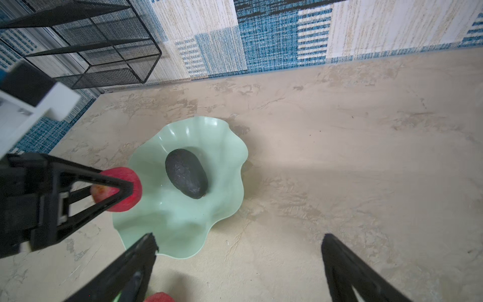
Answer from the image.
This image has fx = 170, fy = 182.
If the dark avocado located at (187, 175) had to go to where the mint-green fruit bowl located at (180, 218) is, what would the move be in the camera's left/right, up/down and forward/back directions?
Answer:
Left: 0.015m; down: 0.070m; forward: 0.013m.
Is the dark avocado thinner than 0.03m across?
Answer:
No.
